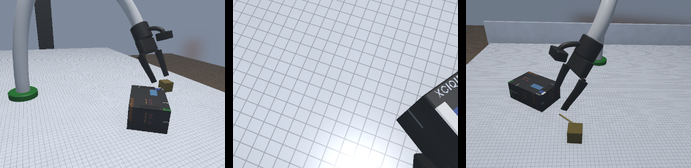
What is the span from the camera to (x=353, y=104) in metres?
0.207

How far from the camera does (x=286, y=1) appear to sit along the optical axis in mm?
235

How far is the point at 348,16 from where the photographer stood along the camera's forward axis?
0.232 metres

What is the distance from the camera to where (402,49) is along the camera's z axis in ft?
0.736

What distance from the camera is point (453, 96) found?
14.4 cm

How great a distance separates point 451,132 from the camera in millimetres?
143

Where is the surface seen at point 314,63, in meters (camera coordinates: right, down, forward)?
(-0.025, -0.017, 0.217)

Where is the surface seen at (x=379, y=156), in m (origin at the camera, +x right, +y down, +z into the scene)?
(0.024, 0.052, 0.195)

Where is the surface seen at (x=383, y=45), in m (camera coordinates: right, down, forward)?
(0.030, -0.032, 0.225)

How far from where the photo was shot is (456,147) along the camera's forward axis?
5.79 inches

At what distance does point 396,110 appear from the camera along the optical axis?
8.16 inches

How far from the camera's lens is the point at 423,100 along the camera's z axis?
0.483ft
